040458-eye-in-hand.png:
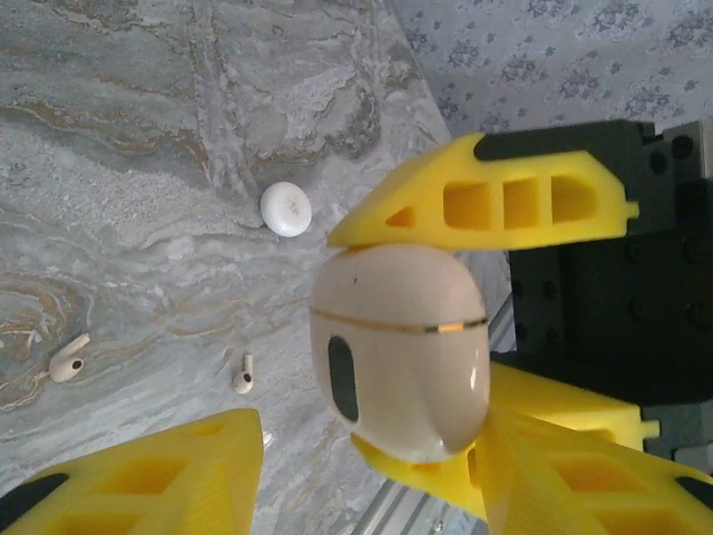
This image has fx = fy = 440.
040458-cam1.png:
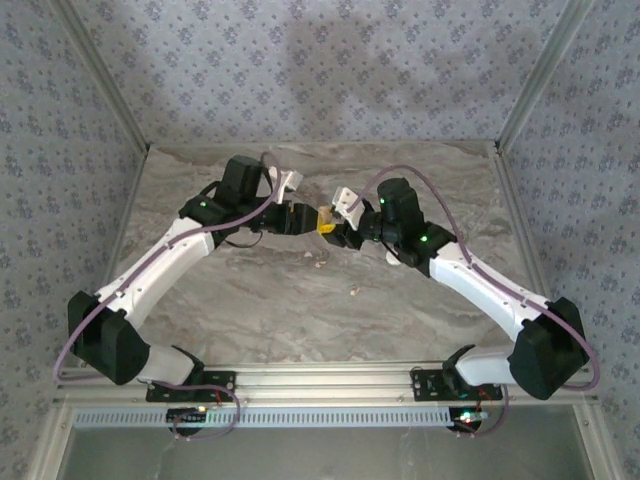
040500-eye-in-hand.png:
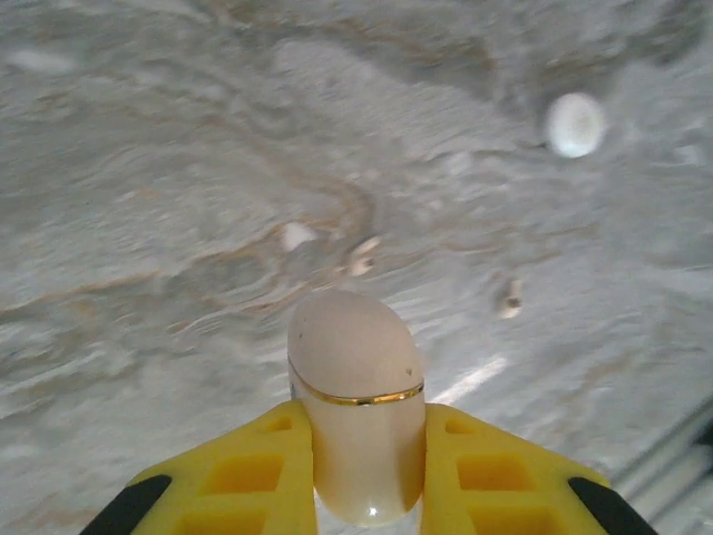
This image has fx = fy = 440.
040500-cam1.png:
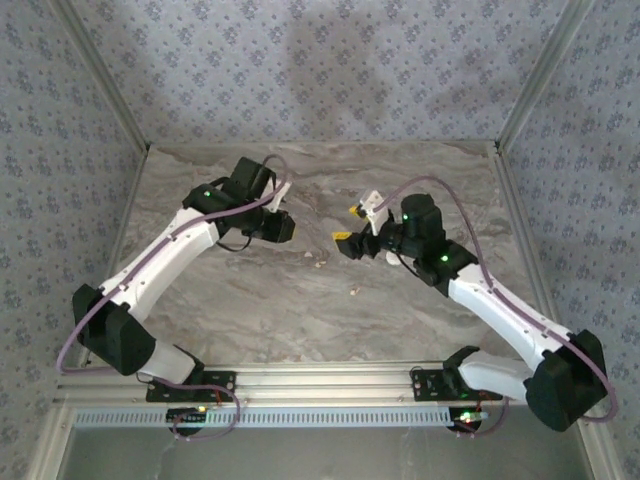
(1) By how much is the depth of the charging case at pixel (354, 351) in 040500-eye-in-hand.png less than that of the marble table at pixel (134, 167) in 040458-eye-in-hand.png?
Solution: 24.2 cm
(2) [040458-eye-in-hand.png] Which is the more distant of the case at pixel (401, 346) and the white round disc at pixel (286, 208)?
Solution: The white round disc
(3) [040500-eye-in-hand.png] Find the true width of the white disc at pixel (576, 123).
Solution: ~5.0 cm
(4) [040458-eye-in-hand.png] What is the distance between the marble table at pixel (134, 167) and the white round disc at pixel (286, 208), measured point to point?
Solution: ~12.2 cm
